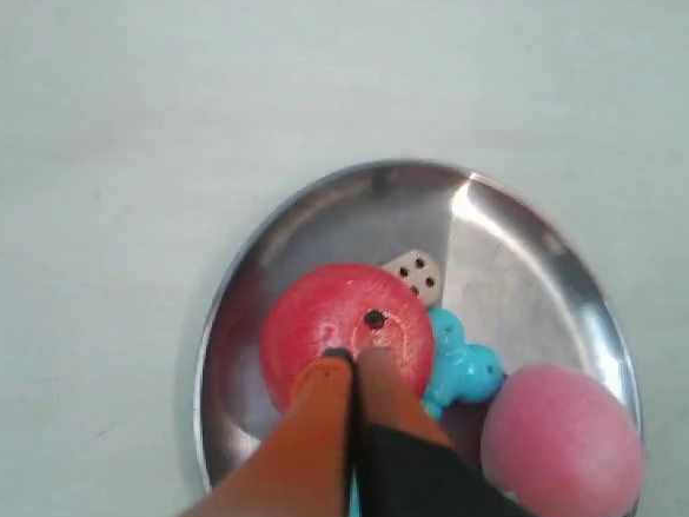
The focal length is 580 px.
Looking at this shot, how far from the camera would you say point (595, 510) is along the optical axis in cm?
26.8

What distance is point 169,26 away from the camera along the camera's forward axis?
0.331 metres

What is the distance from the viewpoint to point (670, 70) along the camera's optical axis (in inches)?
18.59

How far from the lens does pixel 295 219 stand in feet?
1.027

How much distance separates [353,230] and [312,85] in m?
0.094

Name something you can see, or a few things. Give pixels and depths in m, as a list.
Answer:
- red ball [331, 320]: 0.251 m

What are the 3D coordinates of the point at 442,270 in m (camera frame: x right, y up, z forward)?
(0.057, -0.007, 0.338)

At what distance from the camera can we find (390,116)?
1.179 ft

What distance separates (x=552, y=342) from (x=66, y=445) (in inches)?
10.32

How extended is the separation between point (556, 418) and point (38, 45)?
32.6 cm

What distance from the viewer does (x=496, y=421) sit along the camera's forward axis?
0.305 meters

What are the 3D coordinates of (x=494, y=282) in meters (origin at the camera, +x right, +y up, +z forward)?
(0.090, -0.014, 0.349)

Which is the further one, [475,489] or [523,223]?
[523,223]

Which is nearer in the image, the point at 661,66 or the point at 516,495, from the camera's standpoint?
the point at 516,495

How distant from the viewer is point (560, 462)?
276mm

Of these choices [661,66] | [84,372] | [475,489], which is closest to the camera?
[475,489]

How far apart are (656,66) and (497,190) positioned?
0.712 ft

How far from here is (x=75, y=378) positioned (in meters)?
0.272
